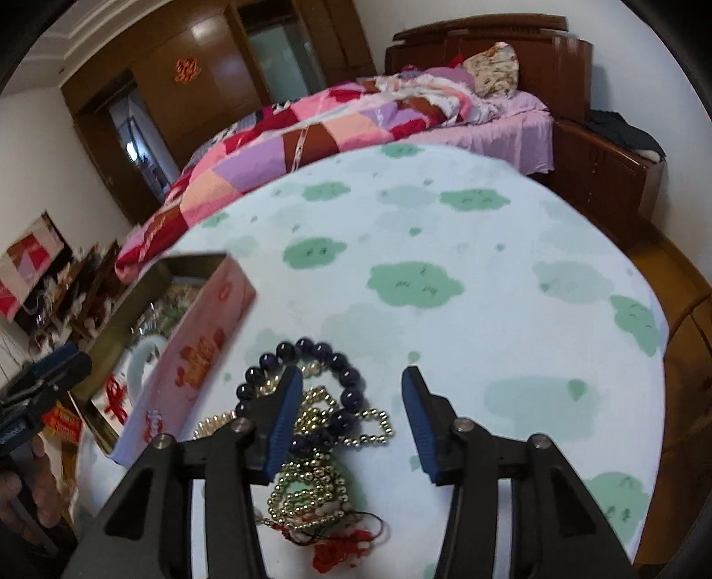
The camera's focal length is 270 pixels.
What's the distance to point (259, 415) from the camera position?
=> Roughly 84 mm.
What's the depth to point (217, 148)?
=> 923 mm.
Not the pixel distance, the real one: how far is point (217, 148) from point (408, 322)?
=> Looks like 1167 mm.
Compute the depth of point (353, 238) in camera coordinates.
=> That's 248 mm.
